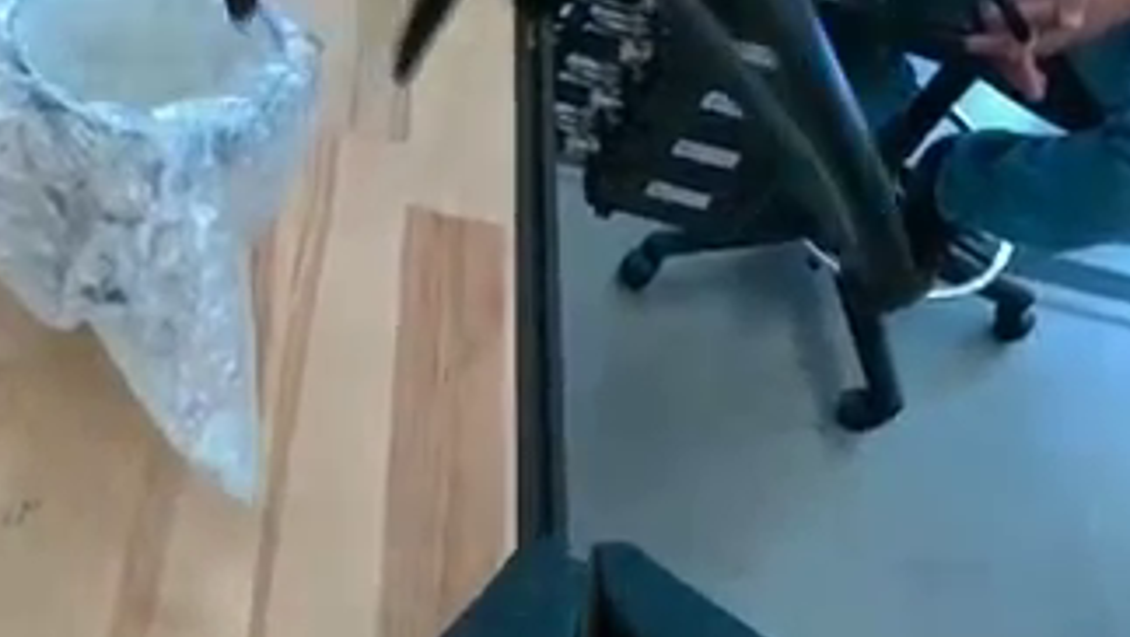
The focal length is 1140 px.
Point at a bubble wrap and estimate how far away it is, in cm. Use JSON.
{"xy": [99, 113], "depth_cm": 33.3}
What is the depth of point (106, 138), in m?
0.335
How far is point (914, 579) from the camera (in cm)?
148.1
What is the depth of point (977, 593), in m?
1.499
